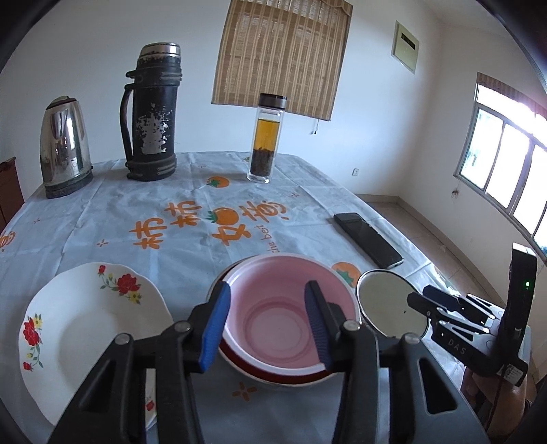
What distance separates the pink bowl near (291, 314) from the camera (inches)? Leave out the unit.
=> 8.0
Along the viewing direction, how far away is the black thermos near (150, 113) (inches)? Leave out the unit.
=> 13.3
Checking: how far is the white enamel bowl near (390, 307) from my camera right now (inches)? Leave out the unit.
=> 8.6
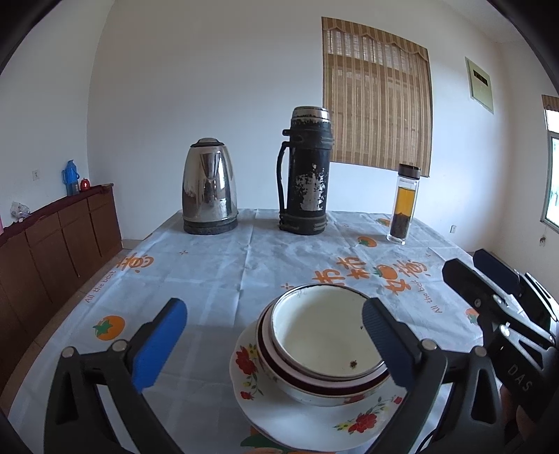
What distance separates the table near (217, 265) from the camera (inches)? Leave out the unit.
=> 15.8
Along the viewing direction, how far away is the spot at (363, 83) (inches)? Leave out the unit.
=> 55.6
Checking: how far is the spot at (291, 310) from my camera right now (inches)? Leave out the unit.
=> 7.3
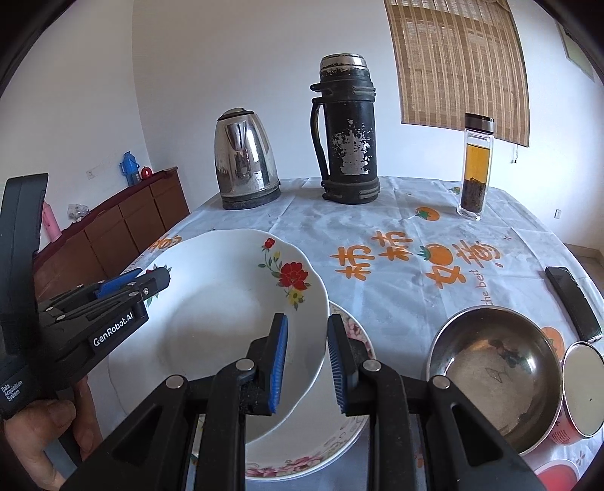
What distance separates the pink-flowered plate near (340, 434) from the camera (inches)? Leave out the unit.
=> 4.9
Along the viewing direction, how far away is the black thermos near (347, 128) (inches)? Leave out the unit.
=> 15.6
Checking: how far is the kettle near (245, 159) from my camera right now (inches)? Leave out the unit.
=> 19.6
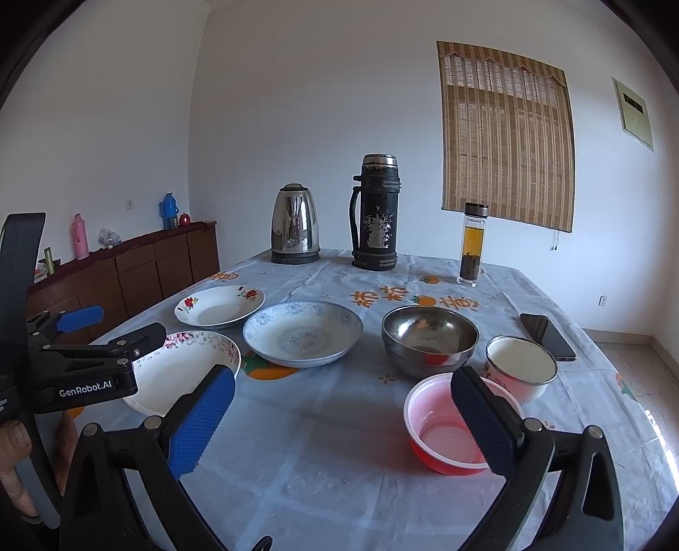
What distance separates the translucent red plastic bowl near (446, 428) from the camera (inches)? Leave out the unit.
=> 8.9
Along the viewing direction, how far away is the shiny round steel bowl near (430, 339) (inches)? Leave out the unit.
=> 13.2
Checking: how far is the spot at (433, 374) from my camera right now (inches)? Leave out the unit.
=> 11.0
